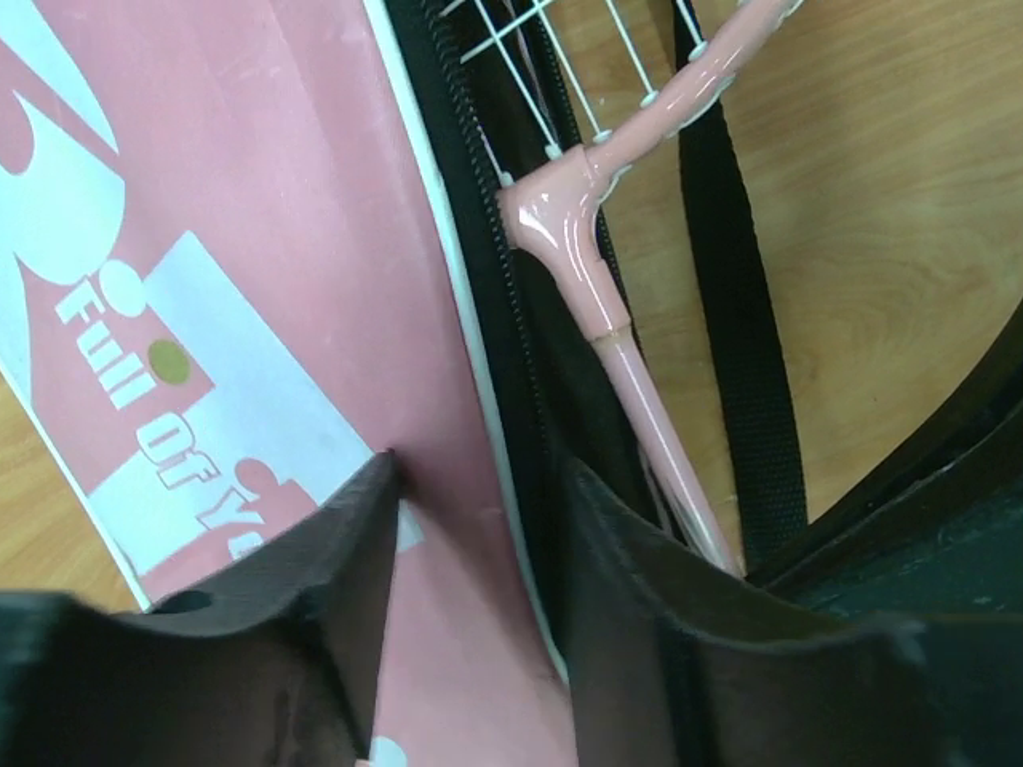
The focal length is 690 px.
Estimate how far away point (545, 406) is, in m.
0.125
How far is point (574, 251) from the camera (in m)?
0.118
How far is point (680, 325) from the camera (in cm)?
19.6
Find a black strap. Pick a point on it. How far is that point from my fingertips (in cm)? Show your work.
Where the fingertips would meet: at (477, 471), depth ~ 14.9 cm
Black strap: at (732, 283), depth ~ 19.4 cm
Ahead = object depth - fingertip depth = 19.4 - 14.9 = 4.5 cm
Right of the fingertips ~ 7.1 cm
Down from the fingertips ~ -4.7 cm
Distance = sqrt(ahead**2 + right**2 + down**2) = sqrt(4.5**2 + 7.1**2 + (-4.7)**2) = 9.6 cm
